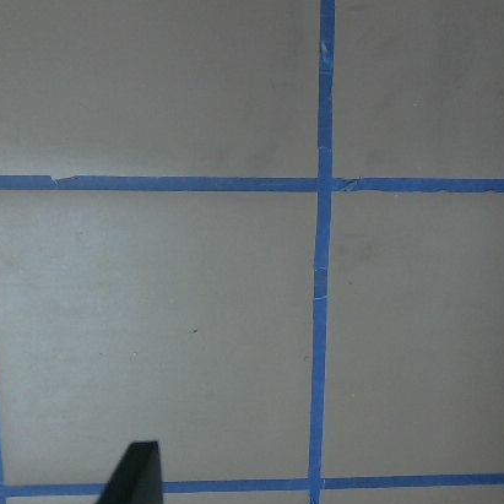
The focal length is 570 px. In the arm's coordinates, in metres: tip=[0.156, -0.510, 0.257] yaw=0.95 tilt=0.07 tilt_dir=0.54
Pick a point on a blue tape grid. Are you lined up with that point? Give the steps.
Blue tape grid: pixel (324, 184)
Spot straight below the gripper: (281, 272)
Offset right in the picture ≈ 0.032 m
Offset up in the picture ≈ 0.065 m
Picture right, in the arm's axes = (cos(yaw), sin(yaw)) = (cos(0.95), sin(0.95)) = (0.582, 0.813)
Picture up, in the arm's axes = (-sin(yaw), cos(yaw)) = (-0.813, 0.582)
Move = offset right × picture right + offset up × picture up = 0.032 × (0.582, 0.813) + 0.065 × (-0.813, 0.582) = (-0.034, 0.064) m
Goal = tip + move = (0.156, -0.510) + (-0.034, 0.064) = (0.122, -0.446) m
Length of the move = √((-0.034)² + 0.064²) = 0.072 m
Lined up (within 0.02 m)? 0.072 ≥ 0.02, so no
